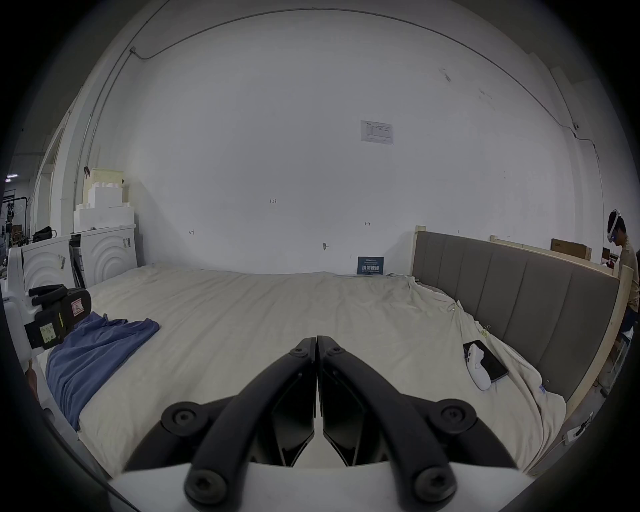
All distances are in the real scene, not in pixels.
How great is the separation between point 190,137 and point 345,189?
1.251 meters

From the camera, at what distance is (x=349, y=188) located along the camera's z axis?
112.7cm

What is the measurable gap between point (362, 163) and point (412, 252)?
67.3 centimetres

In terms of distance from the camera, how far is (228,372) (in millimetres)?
352

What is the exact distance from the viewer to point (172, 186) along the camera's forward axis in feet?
3.633

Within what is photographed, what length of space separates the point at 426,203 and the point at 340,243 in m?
0.661

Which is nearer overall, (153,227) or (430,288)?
(430,288)

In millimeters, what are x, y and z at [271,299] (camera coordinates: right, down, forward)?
(-204, 180, 767)

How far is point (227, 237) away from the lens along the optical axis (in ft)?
3.887

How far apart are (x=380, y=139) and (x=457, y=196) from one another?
2.277 ft

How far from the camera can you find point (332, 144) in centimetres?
107.3

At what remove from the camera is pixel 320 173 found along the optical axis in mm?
1111

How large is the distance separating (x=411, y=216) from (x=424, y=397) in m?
1.101

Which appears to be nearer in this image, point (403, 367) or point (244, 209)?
point (403, 367)

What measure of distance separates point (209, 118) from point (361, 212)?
52.39 inches

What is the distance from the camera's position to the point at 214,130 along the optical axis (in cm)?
103.5

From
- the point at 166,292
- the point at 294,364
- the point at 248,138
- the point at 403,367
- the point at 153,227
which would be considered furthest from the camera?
the point at 153,227

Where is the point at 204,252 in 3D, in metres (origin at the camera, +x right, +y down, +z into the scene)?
(-0.837, -0.030, 1.202)

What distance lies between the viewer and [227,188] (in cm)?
112.3

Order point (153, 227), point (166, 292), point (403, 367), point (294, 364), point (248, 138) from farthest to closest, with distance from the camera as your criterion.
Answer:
1. point (153, 227)
2. point (248, 138)
3. point (166, 292)
4. point (403, 367)
5. point (294, 364)

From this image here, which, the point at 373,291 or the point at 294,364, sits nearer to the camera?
the point at 294,364

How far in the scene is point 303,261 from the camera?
121.2cm

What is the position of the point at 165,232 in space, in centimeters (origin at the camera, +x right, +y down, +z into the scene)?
(-123.8, -19.3, 117.4)
